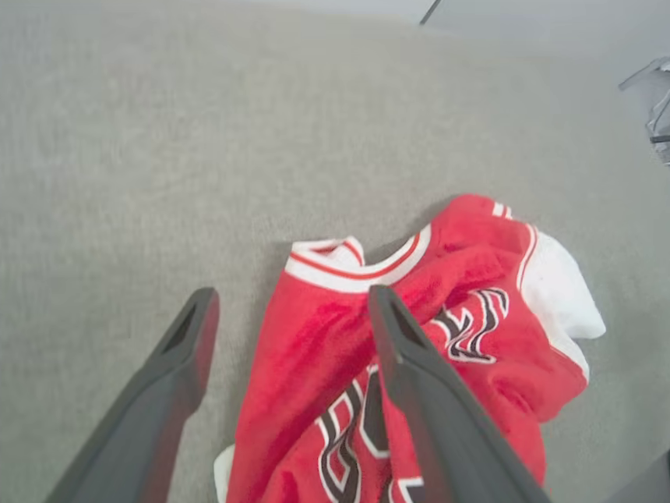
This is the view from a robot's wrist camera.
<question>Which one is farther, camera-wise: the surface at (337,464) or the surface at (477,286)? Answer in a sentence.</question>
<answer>My answer is the surface at (477,286).</answer>
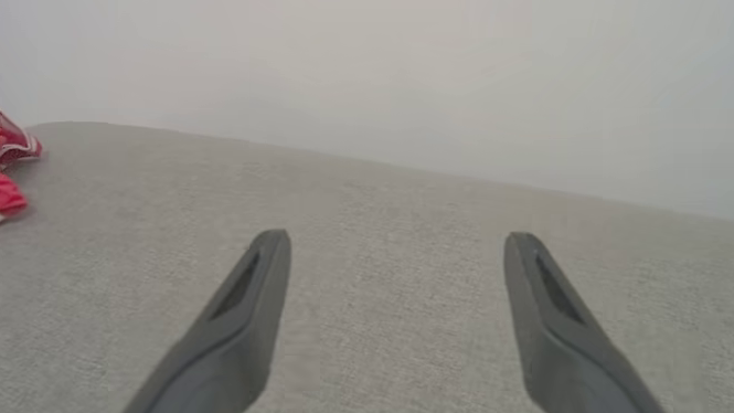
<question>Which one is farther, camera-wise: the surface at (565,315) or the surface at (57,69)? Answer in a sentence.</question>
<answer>My answer is the surface at (57,69).</answer>
